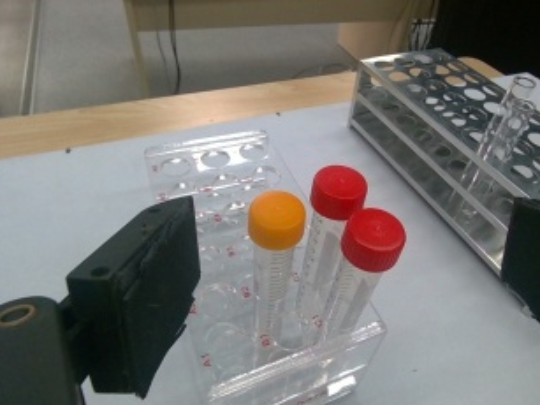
real distance the perforated metal rack seen at (426,101) to the orange-capped graduated tube seen at (277,208) (centimetres)	22.3
grip width for the red cap seen at (375,236) (centimetres)	2.0
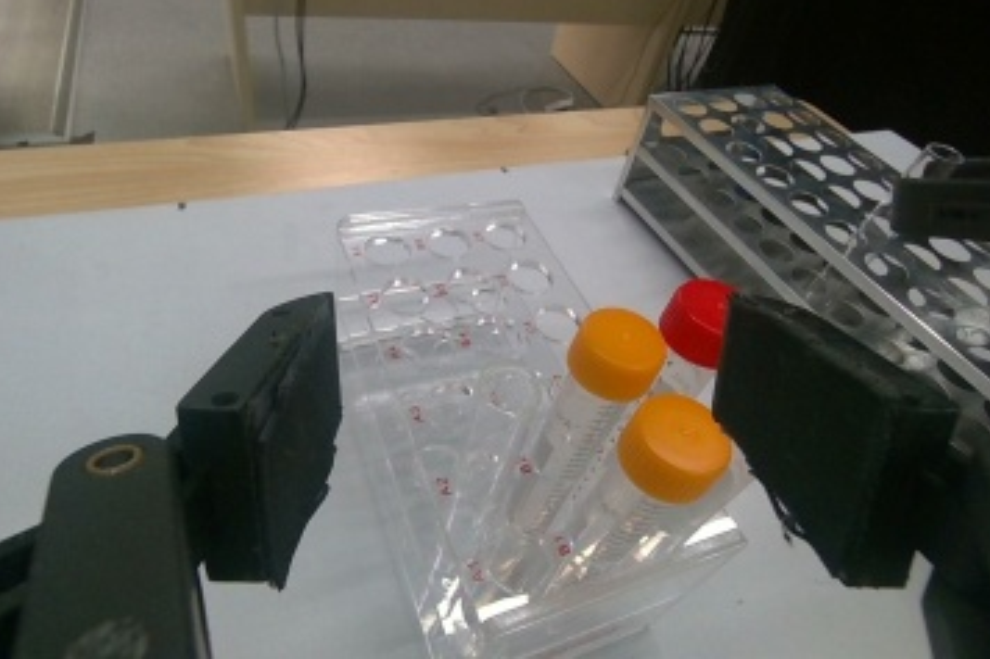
real distance the orange-capped graduated tube seen at (657,496) to the orange cap seen at (674,443) (centimetres)	1.2
grip width for the orange cap seen at (674,443) (centimetres)	1.9
